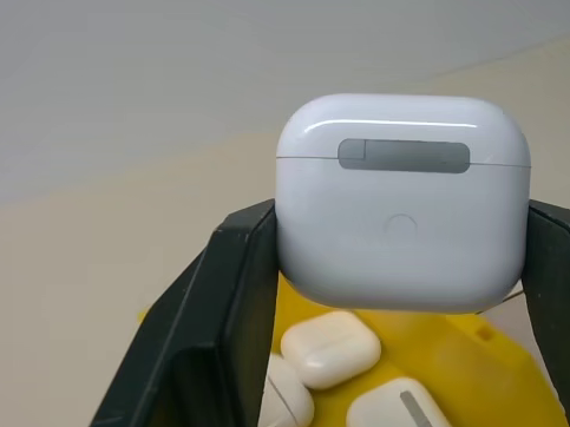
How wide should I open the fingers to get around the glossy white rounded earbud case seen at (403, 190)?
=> 4.8 centimeters
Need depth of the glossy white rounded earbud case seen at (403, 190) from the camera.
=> 8.7 centimeters
